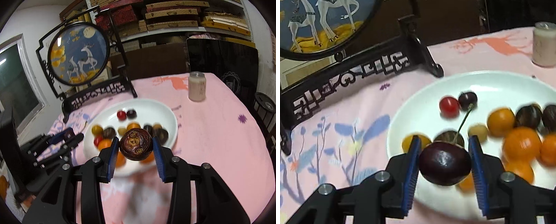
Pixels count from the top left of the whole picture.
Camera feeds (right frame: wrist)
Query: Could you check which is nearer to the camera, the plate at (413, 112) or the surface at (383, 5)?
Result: plate at (413, 112)
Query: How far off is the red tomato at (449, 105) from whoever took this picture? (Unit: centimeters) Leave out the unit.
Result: 27.8
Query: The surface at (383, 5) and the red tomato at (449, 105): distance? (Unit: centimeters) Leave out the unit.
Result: 94.7
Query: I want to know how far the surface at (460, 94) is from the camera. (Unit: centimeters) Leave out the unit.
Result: 29.0
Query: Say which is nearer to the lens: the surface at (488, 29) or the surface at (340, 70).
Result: surface at (340, 70)
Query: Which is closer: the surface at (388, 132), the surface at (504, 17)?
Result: surface at (388, 132)
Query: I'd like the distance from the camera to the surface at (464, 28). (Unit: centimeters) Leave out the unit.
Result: 102.8
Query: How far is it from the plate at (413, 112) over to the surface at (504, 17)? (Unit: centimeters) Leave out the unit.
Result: 95.8
